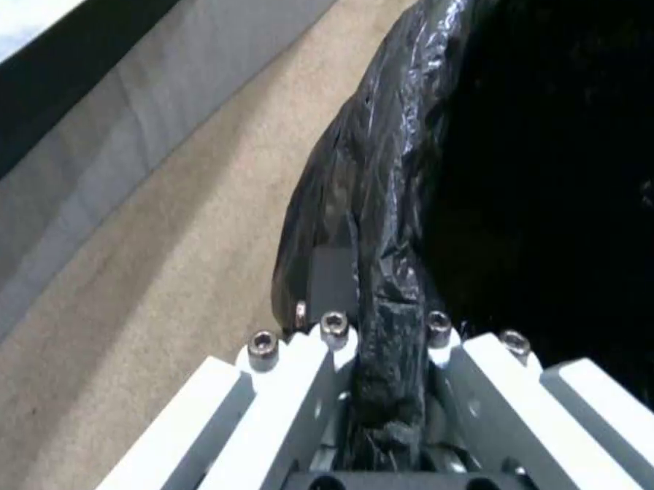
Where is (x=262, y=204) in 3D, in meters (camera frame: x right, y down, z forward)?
(-0.101, -0.048, 0.561)

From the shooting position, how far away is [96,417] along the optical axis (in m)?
0.417

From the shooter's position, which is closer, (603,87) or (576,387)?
(576,387)

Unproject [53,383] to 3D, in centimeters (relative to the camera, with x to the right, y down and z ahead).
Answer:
(-33.0, 12.6, 43.1)

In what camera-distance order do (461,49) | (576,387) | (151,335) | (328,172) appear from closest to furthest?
(576,387) < (461,49) < (328,172) < (151,335)

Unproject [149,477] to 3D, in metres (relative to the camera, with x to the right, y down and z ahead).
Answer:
(-0.030, 0.030, 0.061)

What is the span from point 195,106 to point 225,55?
0.082 m

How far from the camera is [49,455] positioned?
398mm

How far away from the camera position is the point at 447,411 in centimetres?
9.2

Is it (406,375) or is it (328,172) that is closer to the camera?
(406,375)

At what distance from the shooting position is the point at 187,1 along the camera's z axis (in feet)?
1.622

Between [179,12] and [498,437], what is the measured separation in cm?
55.3

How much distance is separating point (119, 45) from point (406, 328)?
43.3 cm

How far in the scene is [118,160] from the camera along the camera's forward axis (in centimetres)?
50.8

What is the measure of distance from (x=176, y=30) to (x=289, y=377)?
0.530m

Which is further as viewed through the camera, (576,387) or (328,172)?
(328,172)

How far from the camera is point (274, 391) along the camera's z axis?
0.251ft

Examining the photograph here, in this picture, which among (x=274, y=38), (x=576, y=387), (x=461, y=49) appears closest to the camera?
(x=576, y=387)

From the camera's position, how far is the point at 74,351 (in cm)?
44.8

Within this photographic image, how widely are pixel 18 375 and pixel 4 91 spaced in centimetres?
29.1

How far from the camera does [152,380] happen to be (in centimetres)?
43.7

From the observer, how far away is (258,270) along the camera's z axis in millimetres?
509

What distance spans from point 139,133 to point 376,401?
1.774ft
